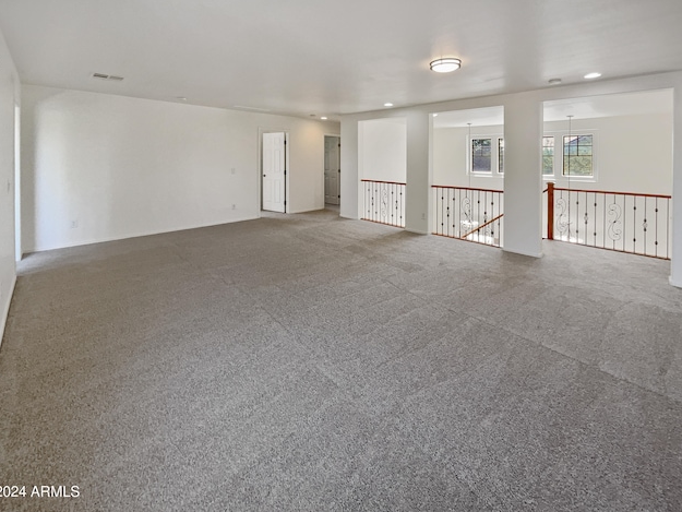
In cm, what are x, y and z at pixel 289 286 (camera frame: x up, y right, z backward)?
(-35, -59, -450)

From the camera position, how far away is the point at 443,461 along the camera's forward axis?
187 centimetres

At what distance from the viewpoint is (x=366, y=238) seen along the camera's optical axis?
719 centimetres

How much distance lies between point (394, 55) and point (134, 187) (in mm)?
5443

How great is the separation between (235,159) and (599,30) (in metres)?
7.16

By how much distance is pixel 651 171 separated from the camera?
8.96 m

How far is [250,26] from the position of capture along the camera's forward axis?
3257 millimetres

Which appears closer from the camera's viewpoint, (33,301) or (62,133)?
(33,301)

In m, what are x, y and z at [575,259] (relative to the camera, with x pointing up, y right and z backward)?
(-0.05, 3.47, -5.82)

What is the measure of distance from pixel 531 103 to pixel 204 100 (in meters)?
5.54

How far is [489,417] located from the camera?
2.20 m

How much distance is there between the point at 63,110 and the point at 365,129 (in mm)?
5832

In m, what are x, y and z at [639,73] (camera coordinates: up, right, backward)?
(2.16, 3.55, -4.66)

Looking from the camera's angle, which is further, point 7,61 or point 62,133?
point 62,133

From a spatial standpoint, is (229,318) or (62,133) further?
(62,133)

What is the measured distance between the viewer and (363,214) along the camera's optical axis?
9486 millimetres

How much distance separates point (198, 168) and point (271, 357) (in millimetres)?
6342

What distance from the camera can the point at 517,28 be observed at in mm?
3232

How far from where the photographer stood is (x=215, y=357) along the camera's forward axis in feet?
9.47

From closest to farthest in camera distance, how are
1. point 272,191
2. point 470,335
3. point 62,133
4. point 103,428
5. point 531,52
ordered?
1. point 103,428
2. point 470,335
3. point 531,52
4. point 62,133
5. point 272,191

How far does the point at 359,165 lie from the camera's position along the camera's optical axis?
913cm

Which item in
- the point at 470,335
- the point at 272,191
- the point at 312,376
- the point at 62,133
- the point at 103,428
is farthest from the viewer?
the point at 272,191

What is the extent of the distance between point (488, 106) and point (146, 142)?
6.07 metres
